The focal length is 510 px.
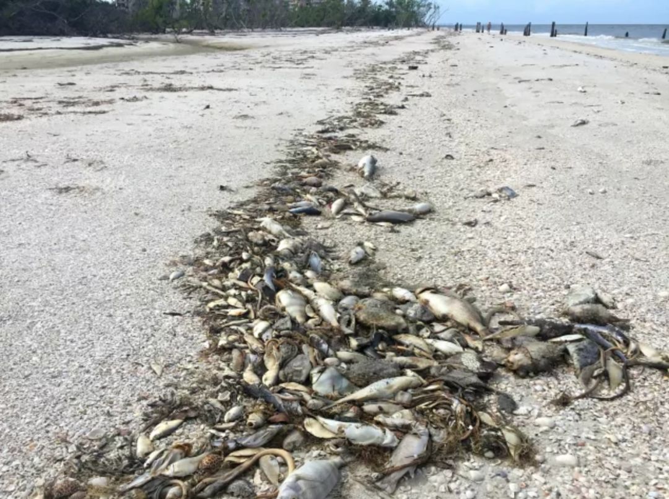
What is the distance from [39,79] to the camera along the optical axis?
1514 centimetres

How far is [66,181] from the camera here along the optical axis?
6.00 m

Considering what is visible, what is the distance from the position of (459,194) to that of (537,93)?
851cm

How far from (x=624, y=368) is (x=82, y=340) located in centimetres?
306

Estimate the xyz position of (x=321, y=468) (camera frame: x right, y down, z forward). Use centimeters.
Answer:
(-5, 90, 210)

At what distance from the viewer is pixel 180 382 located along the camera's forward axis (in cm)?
271

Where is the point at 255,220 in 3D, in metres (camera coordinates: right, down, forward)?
(-0.76, -0.28, 4.93)

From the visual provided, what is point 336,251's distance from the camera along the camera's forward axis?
4.37m

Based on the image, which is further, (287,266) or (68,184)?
(68,184)

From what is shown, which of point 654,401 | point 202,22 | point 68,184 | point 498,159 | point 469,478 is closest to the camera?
point 469,478

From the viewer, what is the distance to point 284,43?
128 ft

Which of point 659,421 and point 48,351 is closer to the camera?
point 659,421

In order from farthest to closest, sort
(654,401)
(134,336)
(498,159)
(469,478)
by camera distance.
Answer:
(498,159), (134,336), (654,401), (469,478)

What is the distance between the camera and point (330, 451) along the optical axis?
227 centimetres

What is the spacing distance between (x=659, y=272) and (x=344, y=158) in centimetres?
430

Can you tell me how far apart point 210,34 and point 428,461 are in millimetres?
61128

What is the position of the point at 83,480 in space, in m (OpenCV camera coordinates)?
(-1.05, 0.96, 2.13)

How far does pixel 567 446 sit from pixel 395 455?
2.53 ft

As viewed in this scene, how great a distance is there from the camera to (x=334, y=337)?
3078mm

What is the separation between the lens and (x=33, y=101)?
37.3 ft

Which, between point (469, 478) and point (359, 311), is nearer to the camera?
point (469, 478)

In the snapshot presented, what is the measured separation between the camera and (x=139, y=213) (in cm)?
506

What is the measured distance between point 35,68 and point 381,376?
68.8ft
